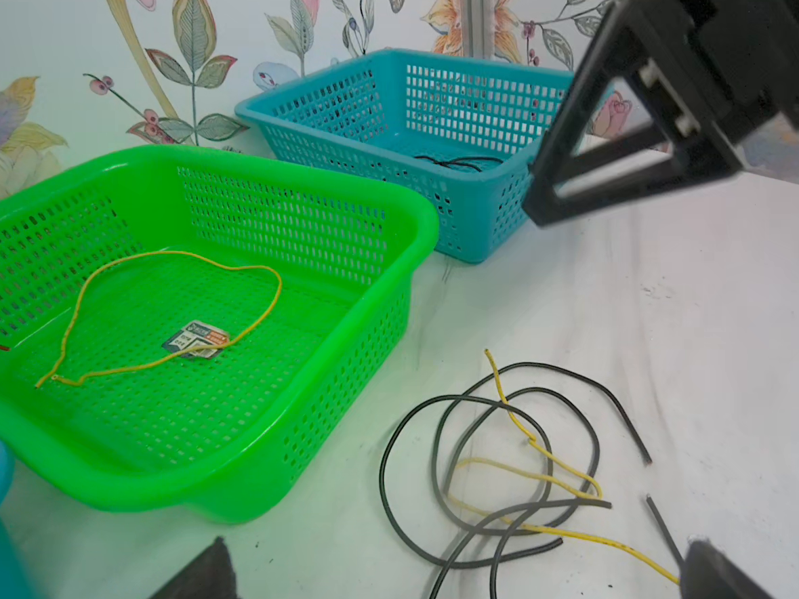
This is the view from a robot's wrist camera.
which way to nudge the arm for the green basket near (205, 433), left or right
Left

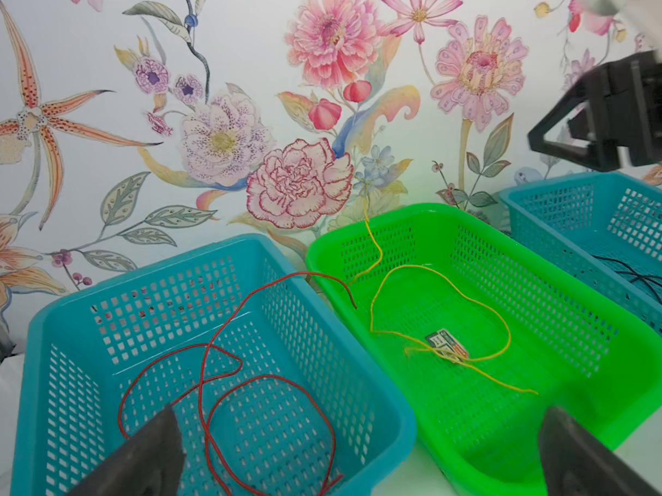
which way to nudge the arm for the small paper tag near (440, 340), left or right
Right

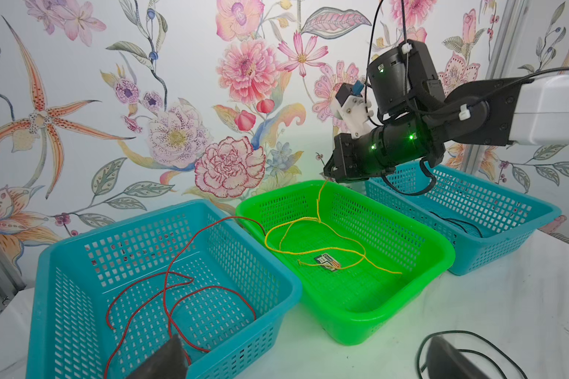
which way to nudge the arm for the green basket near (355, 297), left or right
Right

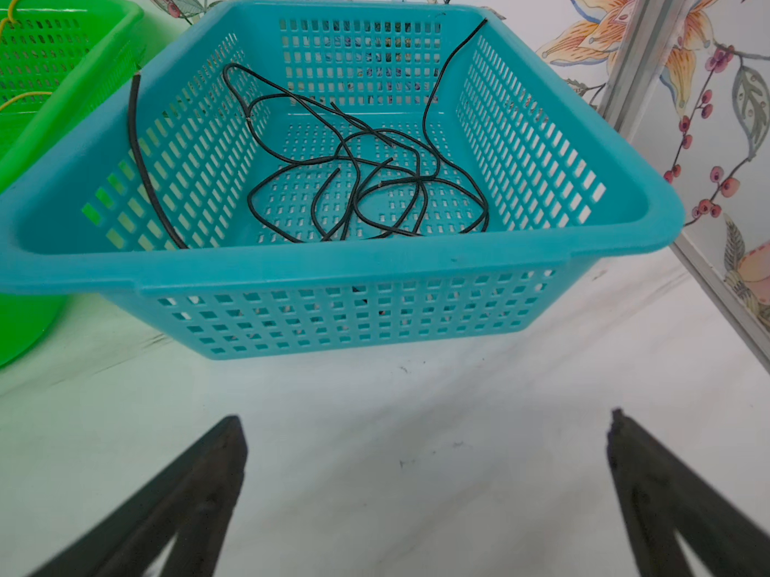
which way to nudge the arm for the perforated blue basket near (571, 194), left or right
Right

